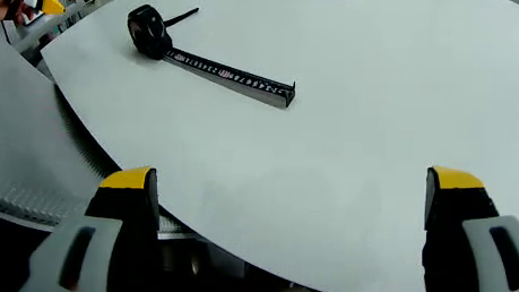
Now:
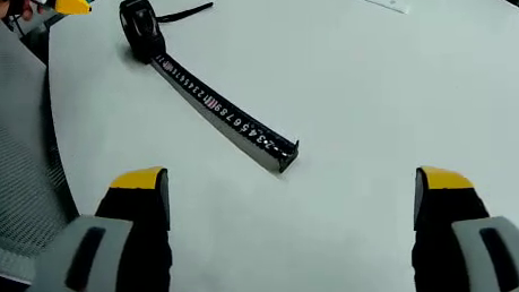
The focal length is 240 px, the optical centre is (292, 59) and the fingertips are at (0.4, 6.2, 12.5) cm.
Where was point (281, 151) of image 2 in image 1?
[285, 92]
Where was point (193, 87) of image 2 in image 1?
[207, 67]
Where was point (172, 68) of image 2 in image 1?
[184, 58]
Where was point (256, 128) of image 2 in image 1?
[263, 82]
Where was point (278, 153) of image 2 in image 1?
[282, 94]
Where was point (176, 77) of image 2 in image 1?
[190, 63]
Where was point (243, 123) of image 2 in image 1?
[253, 81]
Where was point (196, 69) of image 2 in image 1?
[203, 56]
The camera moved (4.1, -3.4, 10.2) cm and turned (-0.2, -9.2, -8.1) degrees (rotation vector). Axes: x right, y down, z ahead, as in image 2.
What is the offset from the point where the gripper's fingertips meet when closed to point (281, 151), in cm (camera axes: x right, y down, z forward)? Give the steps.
In image 1: (285, 92)
Lens distortion: too large to triangulate
Depth by eye ≈ 18.4 cm
Right of the camera ≈ -0.9 cm
Down from the camera ≈ 7.4 cm
From the fingertips = (right, down, depth) − fingertips = (-0.9, 7.4, 18.4) − (0.4, 6.2, 12.5) = (-1.3, 1.2, 5.9) cm
Between the fingers? no
